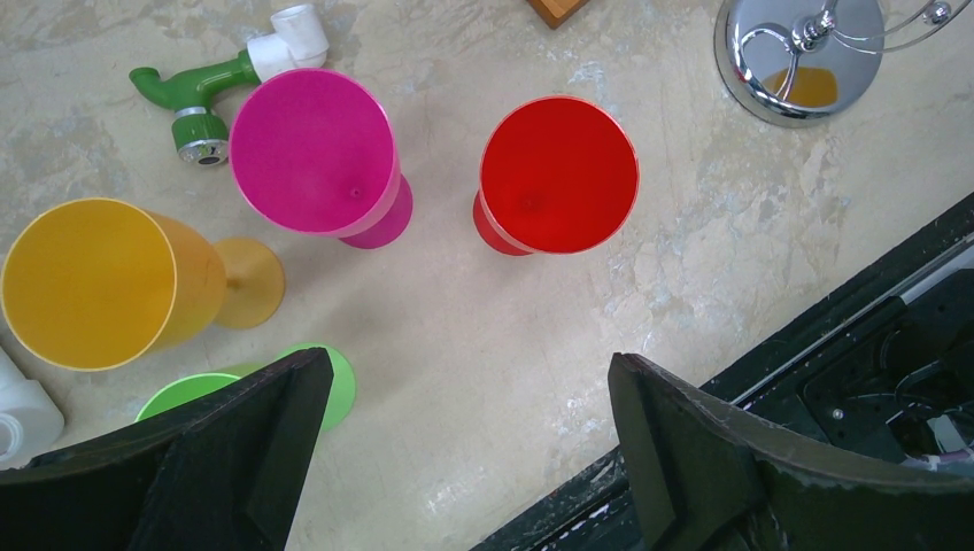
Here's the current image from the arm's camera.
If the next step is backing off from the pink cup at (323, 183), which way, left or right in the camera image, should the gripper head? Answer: Right
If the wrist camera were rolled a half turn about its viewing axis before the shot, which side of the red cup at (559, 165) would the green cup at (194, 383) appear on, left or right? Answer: Right
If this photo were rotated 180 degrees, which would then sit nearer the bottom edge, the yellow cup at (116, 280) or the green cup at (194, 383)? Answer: The yellow cup
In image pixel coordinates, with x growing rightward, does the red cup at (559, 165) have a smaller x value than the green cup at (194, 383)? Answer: No
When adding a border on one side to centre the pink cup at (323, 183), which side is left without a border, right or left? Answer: Right
